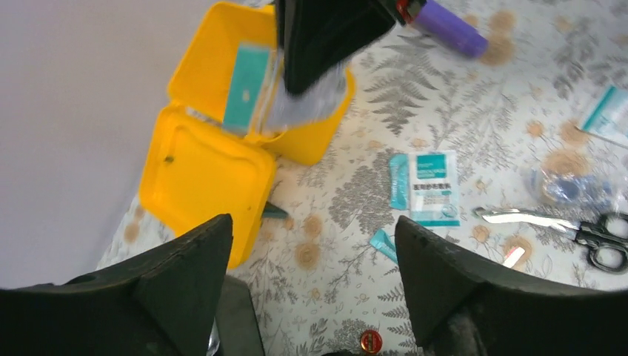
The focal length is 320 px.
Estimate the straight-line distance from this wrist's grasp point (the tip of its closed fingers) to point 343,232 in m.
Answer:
0.291

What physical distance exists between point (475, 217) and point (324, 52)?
0.283 meters

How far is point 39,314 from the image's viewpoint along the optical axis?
49mm

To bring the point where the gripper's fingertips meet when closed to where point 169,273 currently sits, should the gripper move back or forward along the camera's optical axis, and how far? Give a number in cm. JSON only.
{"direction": "back", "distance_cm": 6.3}

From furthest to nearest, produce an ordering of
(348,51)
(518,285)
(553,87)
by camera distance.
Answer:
(553,87), (348,51), (518,285)

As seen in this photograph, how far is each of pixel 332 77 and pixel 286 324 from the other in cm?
34.1

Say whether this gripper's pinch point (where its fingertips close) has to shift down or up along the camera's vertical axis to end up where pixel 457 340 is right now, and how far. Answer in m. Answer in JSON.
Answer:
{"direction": "down", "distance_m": 0.022}

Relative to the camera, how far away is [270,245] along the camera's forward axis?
1.543 feet

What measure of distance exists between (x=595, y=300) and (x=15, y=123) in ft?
1.941

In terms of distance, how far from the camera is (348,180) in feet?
1.467

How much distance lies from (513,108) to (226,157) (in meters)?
0.368

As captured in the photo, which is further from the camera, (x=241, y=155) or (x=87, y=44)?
(x=87, y=44)

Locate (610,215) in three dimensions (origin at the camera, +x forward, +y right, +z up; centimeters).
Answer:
(32.6, 30.6, -3.5)

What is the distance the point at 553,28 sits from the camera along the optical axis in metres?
0.390

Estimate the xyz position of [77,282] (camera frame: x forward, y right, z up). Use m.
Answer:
(0.073, -0.055, -0.023)

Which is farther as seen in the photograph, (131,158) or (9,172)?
(131,158)

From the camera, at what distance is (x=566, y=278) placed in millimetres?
330

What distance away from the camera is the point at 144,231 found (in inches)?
22.57

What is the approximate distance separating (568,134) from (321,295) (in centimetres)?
35.3

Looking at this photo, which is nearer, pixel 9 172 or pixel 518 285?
pixel 518 285

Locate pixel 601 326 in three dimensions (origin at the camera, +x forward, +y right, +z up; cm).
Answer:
(4.4, 4.0, -2.0)

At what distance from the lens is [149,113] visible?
579 millimetres

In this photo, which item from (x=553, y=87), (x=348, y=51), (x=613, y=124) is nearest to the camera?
(x=348, y=51)

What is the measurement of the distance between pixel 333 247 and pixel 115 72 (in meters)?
0.437

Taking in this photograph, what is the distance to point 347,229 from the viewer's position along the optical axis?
1.414ft

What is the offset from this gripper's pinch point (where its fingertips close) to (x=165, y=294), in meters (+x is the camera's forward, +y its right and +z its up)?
(-0.065, -0.038, -0.011)

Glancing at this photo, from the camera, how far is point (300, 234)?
456 mm
